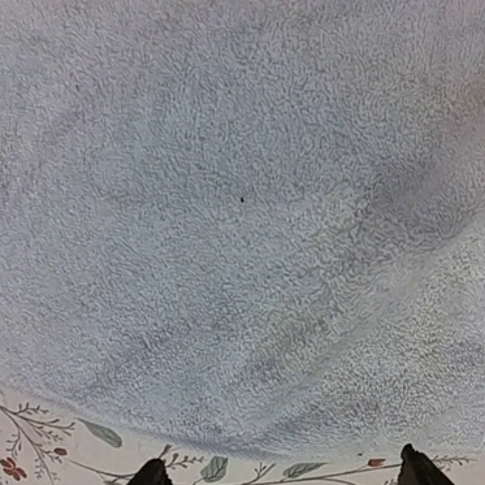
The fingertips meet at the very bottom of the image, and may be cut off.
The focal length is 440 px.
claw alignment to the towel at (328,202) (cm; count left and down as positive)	-1.8, -3.1
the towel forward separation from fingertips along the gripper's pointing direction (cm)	10.2
